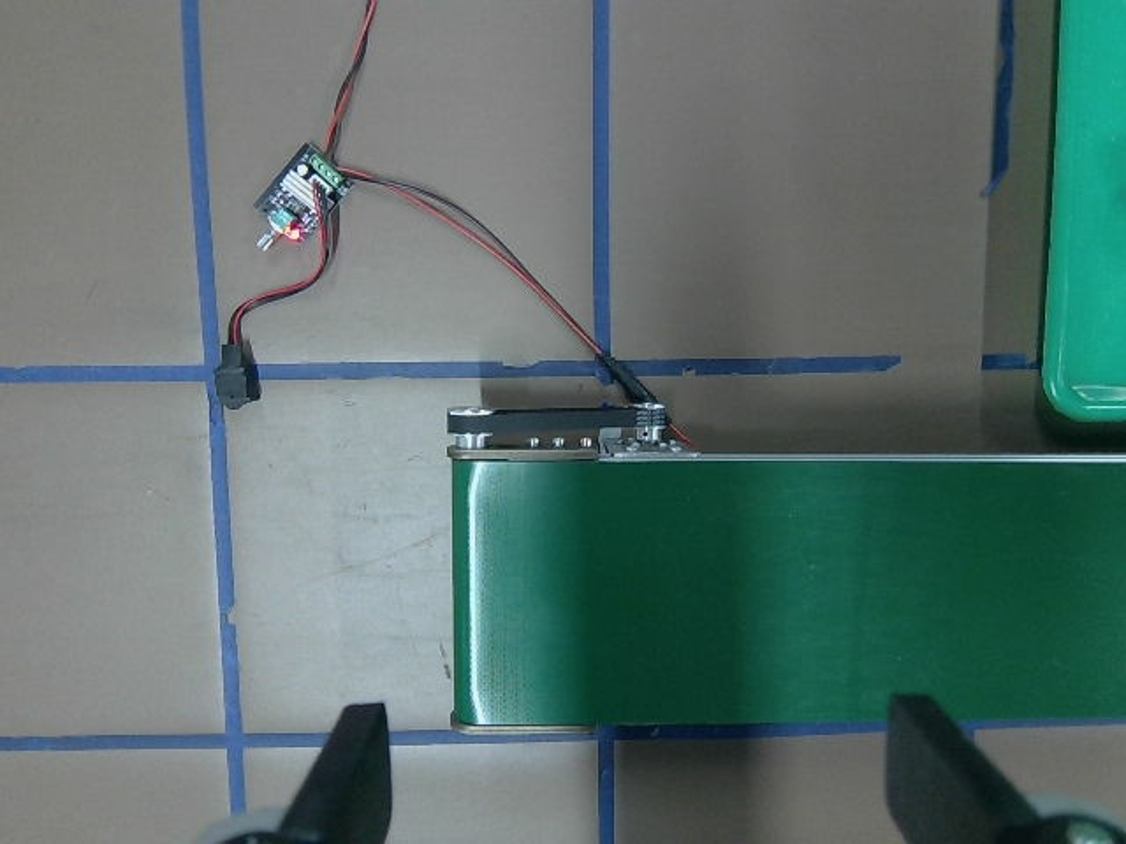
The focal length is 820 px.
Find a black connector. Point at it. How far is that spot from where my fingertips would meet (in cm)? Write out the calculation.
Where the fingertips would meet: at (631, 717), depth ≈ 16.0 cm
Black connector: at (236, 373), depth ≈ 48.2 cm
Forward = object depth - fingertip depth = 48.2 - 16.0 = 32.2 cm
Right of the fingertips ≈ -20.8 cm
Down from the fingertips ≈ -8.8 cm
Total distance = √(forward² + right² + down²) = √(32.2² + (-20.8)² + (-8.8)²) = 39.3 cm
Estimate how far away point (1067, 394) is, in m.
0.487
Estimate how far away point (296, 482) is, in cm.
50.6
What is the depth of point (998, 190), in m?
0.497
